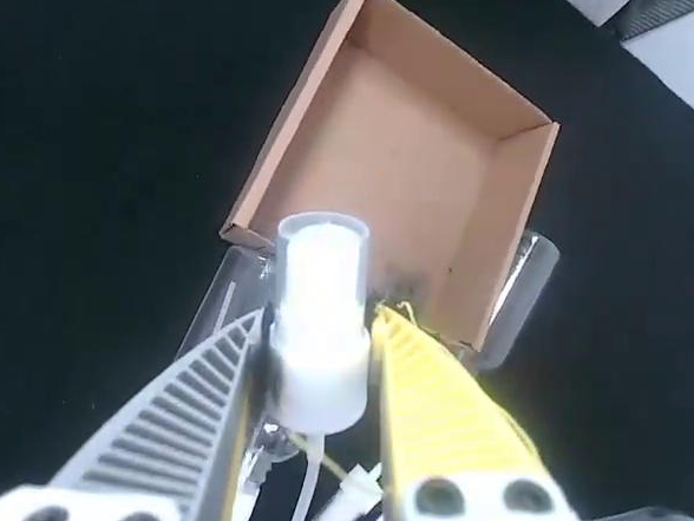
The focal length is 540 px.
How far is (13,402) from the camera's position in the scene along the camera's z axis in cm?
26.1

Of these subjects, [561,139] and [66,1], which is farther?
[561,139]

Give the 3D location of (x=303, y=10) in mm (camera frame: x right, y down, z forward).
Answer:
(-28, -160, 341)

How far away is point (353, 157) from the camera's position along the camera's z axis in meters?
0.345

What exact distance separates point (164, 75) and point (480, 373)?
0.276 m

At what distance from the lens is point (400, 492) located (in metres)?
0.081

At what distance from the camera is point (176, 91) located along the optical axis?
305mm

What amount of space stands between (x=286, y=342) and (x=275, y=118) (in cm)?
23.5

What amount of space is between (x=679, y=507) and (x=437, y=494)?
18.14 inches

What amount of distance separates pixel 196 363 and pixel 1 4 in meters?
0.273

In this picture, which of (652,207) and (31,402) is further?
(652,207)

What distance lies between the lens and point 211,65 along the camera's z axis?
31.4cm

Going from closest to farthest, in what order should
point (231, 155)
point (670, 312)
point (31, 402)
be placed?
1. point (31, 402)
2. point (231, 155)
3. point (670, 312)

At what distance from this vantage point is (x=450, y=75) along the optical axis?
1.134ft

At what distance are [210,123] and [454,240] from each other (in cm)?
17.8

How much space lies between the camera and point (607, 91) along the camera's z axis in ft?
1.459

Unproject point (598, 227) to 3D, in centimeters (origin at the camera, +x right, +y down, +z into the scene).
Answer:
(19.7, -2.6, 42.7)

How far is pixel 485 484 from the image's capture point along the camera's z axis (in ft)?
0.264

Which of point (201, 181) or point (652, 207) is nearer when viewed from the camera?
point (201, 181)

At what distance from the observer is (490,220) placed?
1.169 ft

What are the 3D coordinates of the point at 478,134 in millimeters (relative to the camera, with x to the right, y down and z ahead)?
(93, -89, 381)

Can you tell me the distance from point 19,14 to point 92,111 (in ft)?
0.202

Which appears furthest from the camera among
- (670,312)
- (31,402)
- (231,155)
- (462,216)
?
(670,312)
